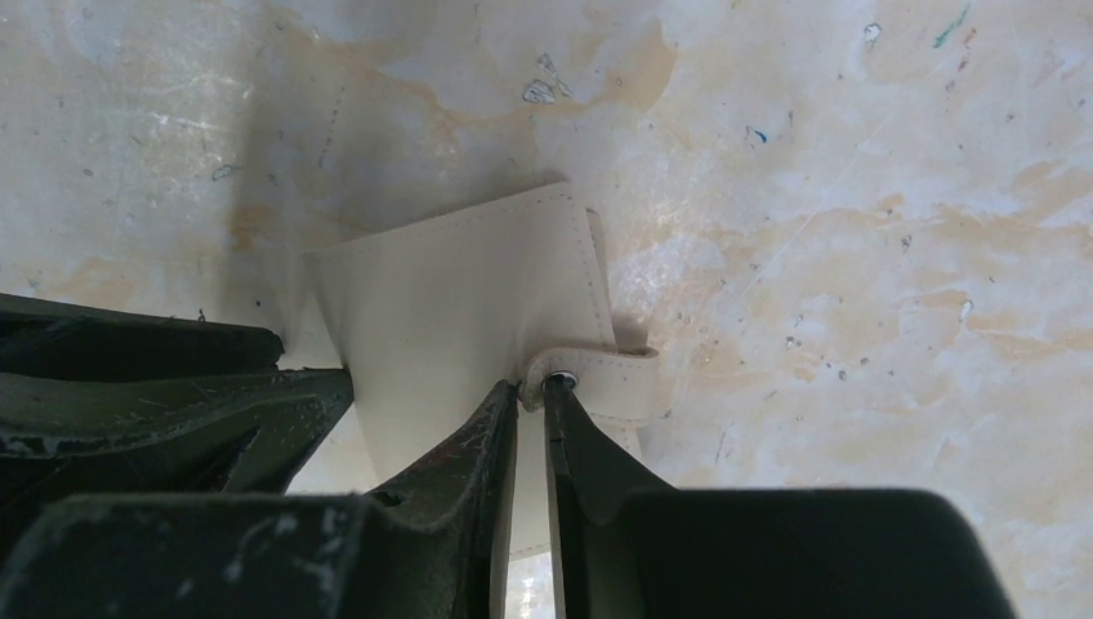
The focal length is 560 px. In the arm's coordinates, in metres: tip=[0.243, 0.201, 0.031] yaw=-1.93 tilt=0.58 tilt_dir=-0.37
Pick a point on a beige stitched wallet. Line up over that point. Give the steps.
Beige stitched wallet: at (464, 303)
Spot straight below the gripper: (532, 361)
Offset right in the picture ~ -0.021 m
Offset up in the picture ~ 0.018 m
Picture right, in the arm's axes = (cos(yaw), sin(yaw)) = (cos(-1.93), sin(-1.93)) = (-0.352, -0.936)
Picture up, in the arm's axes = (-sin(yaw), cos(yaw)) = (0.936, -0.352)
Move = offset right * picture right + offset up * picture up = -0.021 * (-0.352, -0.936) + 0.018 * (0.936, -0.352) = (0.024, 0.013) m
New position = tip + move = (0.243, 0.201) + (0.024, 0.013) = (0.267, 0.214) m
Distance to move = sqrt(0.024**2 + 0.013**2) = 0.027 m
Lined up to begin with (within 0.02 m)? 0.027 >= 0.02, so no
